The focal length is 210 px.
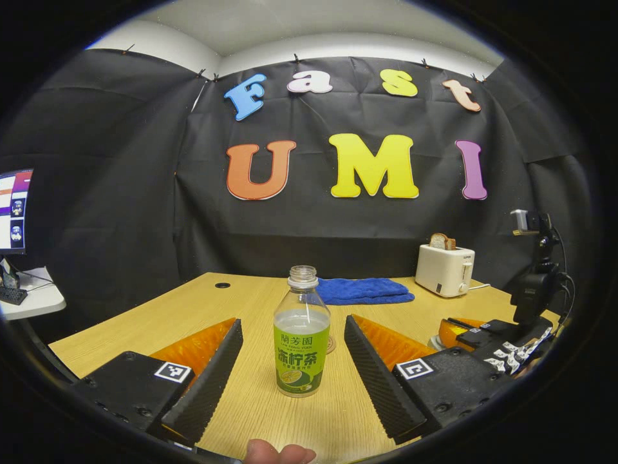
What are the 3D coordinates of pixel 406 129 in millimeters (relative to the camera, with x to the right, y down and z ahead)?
(464, -535, 769)

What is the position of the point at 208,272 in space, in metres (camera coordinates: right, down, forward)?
(-0.423, 0.196, 0.778)

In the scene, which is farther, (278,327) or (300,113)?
(300,113)

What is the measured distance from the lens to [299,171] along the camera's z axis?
789 millimetres

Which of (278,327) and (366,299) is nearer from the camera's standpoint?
(278,327)

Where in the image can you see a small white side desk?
[33,304]

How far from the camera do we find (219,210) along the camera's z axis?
80.6 cm

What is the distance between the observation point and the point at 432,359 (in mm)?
65

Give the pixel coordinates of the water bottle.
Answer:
(302, 334)

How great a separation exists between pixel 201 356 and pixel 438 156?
1.02 m

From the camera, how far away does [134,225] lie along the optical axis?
606 mm

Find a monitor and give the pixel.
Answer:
(4, 213)

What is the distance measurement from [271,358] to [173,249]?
2.528 ft

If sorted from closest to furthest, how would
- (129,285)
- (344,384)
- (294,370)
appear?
(294,370), (344,384), (129,285)

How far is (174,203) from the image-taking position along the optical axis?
2.649 feet

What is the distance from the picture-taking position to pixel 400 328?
366 millimetres

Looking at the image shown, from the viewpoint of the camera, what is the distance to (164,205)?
0.75 m

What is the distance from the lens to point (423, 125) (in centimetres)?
75.3

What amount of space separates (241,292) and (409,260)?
0.65 meters

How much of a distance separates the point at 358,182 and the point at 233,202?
517mm
